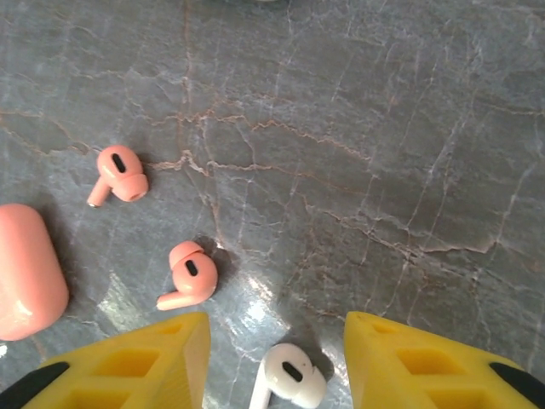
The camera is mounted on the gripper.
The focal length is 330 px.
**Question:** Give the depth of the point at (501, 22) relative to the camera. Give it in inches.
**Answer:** 3.5 inches

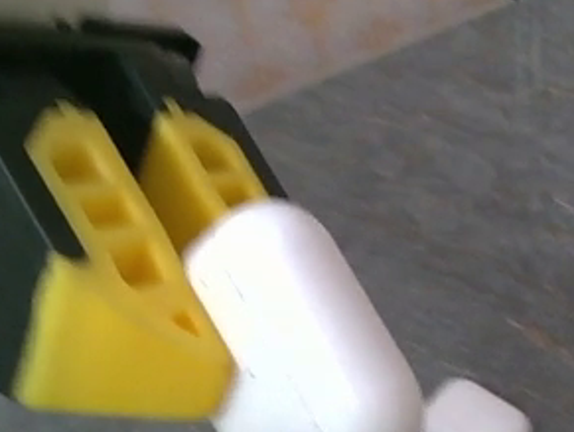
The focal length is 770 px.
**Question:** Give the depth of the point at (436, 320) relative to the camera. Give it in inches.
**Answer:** 19.8 inches

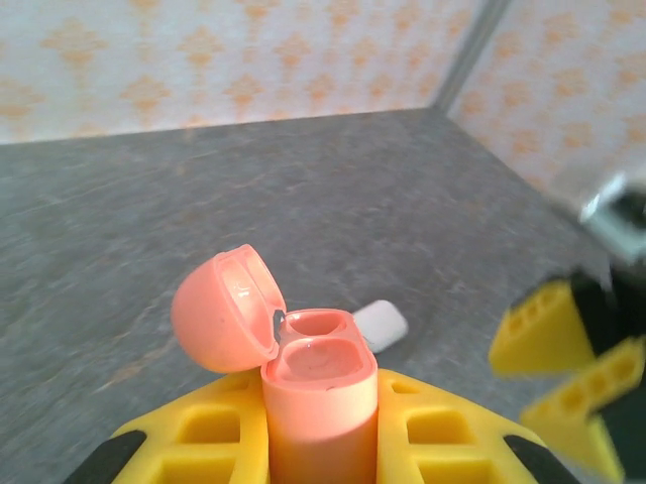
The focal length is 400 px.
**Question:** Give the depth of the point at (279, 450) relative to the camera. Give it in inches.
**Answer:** 2.6 inches

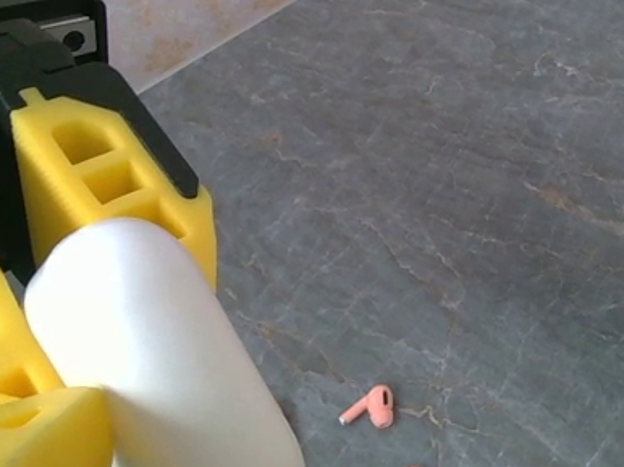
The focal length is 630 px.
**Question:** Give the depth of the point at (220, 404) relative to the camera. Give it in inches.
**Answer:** 3.8 inches

